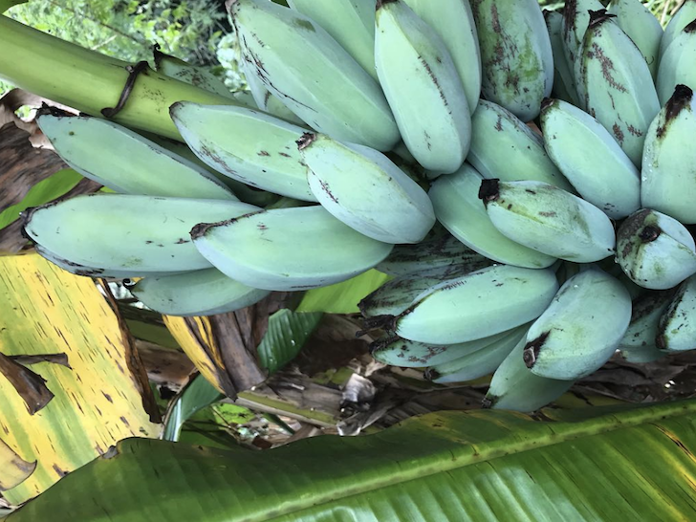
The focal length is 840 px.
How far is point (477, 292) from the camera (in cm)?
52.4
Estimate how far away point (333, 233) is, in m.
0.52
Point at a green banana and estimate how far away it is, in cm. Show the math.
Location: (127, 229)
Opposite edges: (26, 231), (257, 210)
Span in the image = sqrt((257 - 26)^2 + (231 - 210)^2) = 232 px
Physical span ≈ 14.4 cm
Distance = focal length * physical span / span in the image = 840 * 14.4 / 232 = 52.1 cm
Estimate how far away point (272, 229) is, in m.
0.50
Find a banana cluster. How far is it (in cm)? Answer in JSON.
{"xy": [473, 175], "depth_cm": 55.9}
